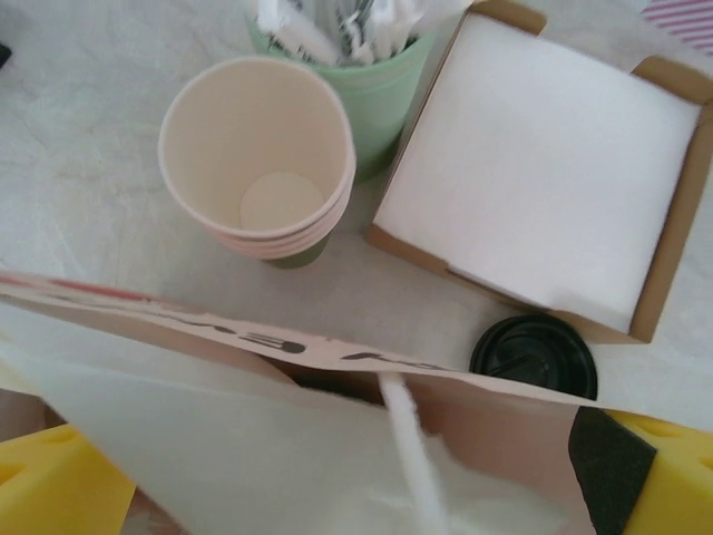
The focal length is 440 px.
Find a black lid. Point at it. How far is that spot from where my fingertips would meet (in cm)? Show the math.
Where the fingertips would meet: pixel (358, 434), depth ≈ 9.3 cm
Black lid: pixel (533, 354), depth ≈ 32.3 cm
Forward = object depth − fingertip depth = 32.3 − 9.3 = 23.0 cm
Right of the fingertips ≈ 13.3 cm
Down from the fingertips ≈ 2.9 cm
Total distance = √(forward² + right² + down²) = √(23.0² + 13.3² + 2.9²) = 26.7 cm
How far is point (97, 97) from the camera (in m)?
0.366
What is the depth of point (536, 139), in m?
0.330
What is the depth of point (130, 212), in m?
0.351
